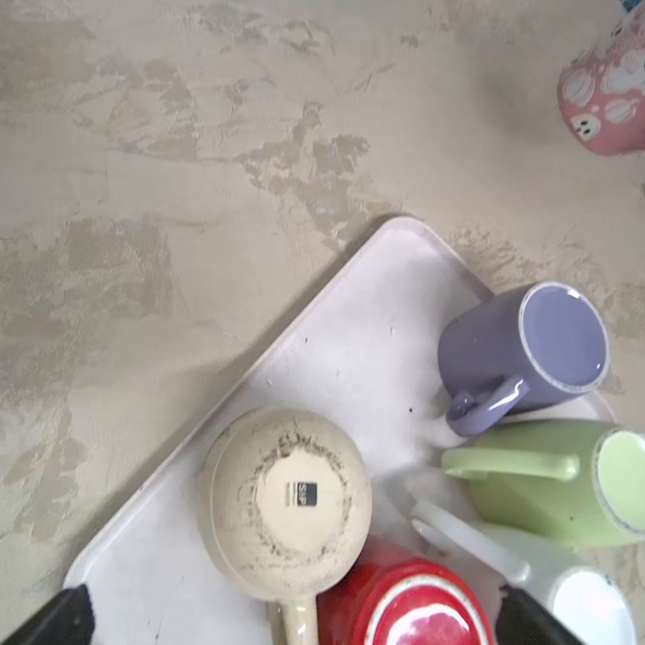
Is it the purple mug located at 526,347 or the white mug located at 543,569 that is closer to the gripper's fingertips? white mug
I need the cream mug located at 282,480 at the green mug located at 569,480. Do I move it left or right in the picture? right
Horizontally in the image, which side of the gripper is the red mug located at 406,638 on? right
